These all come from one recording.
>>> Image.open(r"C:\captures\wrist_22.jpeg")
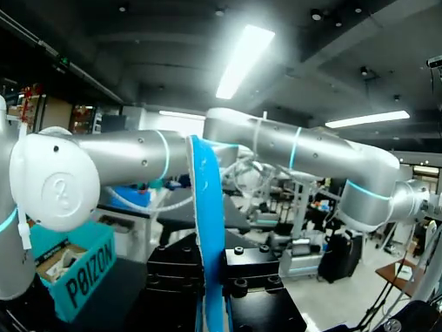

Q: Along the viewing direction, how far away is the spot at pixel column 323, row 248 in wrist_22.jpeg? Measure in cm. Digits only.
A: 183
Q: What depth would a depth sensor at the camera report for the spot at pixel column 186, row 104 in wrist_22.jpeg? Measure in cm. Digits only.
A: 474
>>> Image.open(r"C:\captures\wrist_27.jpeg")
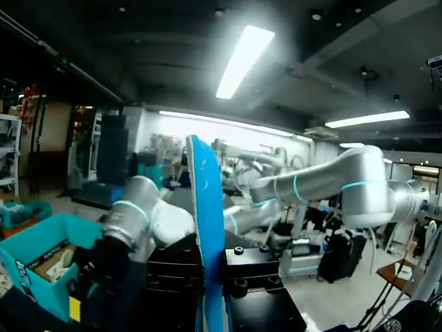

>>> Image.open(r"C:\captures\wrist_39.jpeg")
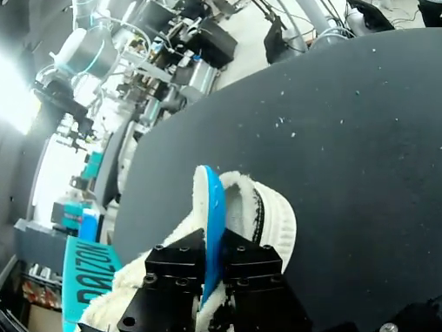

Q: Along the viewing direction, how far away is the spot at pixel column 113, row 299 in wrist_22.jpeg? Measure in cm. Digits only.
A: 39
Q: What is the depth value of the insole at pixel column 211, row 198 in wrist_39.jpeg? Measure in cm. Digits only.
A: 11
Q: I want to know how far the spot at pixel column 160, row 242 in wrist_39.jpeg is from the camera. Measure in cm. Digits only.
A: 27
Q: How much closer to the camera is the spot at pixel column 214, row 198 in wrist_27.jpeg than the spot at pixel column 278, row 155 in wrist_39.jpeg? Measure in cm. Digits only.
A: 8
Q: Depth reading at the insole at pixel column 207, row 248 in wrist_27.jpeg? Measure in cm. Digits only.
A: 9
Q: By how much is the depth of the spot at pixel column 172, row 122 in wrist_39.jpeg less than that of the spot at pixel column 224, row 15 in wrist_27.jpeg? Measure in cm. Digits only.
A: 125
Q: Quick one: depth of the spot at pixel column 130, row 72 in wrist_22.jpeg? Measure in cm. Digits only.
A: 356
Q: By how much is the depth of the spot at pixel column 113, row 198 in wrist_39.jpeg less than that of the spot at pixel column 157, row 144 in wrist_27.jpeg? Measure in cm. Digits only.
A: 375
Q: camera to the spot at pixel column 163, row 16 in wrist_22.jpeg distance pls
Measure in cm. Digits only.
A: 177
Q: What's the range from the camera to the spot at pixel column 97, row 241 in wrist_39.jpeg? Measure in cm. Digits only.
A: 101
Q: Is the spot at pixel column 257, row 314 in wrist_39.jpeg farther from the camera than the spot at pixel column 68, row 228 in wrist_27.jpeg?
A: no
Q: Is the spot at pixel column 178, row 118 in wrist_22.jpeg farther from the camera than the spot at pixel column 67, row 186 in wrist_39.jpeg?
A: yes
